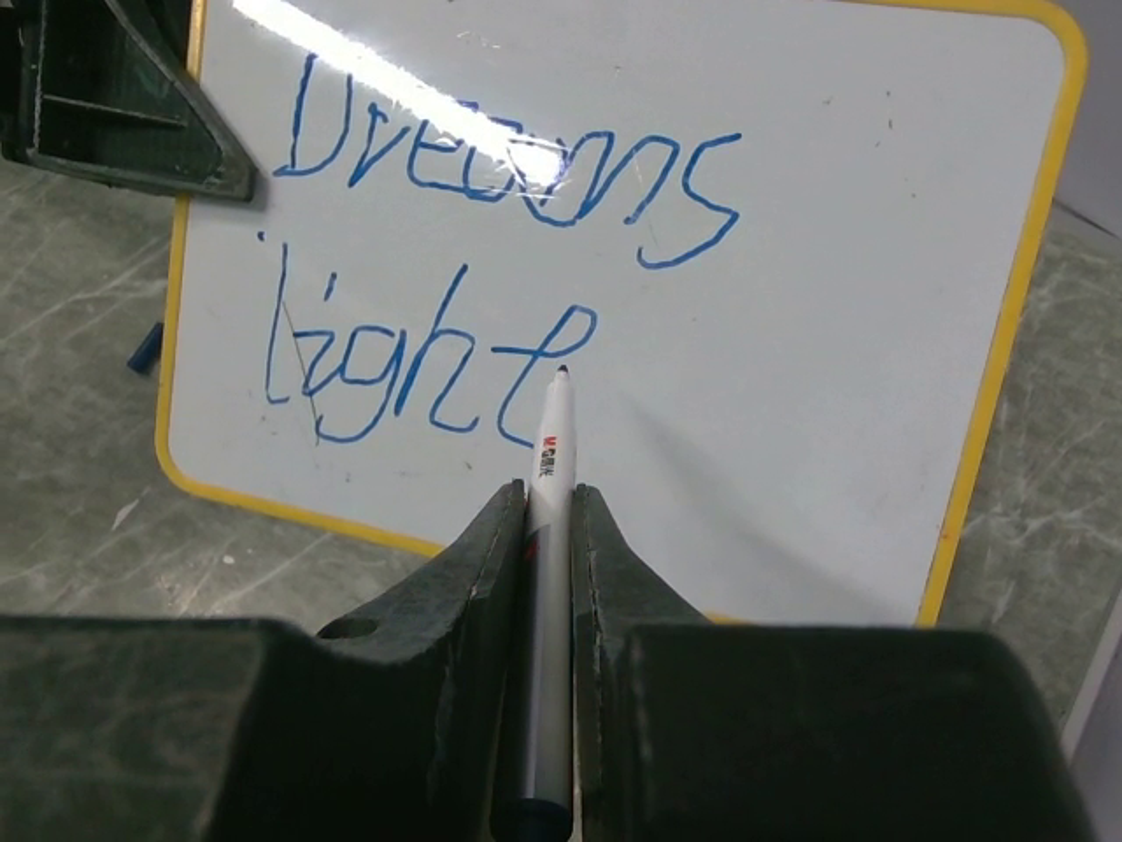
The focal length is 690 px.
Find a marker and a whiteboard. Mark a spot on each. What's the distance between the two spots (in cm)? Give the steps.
Marker: at (532, 807), depth ≈ 7.8 cm
Whiteboard: at (761, 214), depth ≈ 21.9 cm
Offset in the image plane ≈ 12.7 cm
Depth offset = 21.9 − 7.8 = 14.1 cm
Distance = √(offset in the image plane² + depth offset²) = √(12.7² + 14.1²) = 19.0 cm
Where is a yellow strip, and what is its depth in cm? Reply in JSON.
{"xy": [1029, 249], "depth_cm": 20.5}
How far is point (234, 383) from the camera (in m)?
0.266
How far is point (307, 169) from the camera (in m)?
0.250
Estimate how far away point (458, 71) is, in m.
0.234
